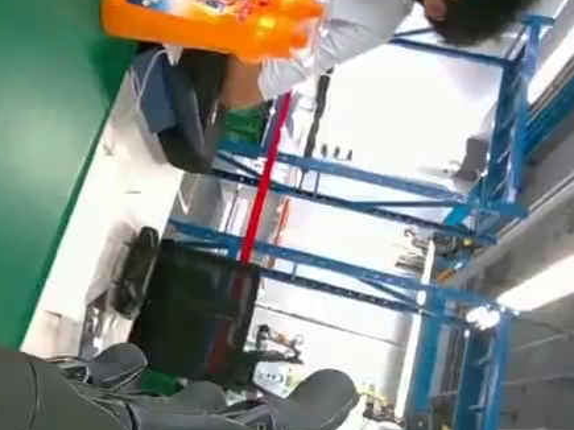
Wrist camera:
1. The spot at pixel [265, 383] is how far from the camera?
~13.9 ft.
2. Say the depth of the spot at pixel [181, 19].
~2.4 ft.
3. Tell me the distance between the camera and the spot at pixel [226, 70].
~4.0 ft.
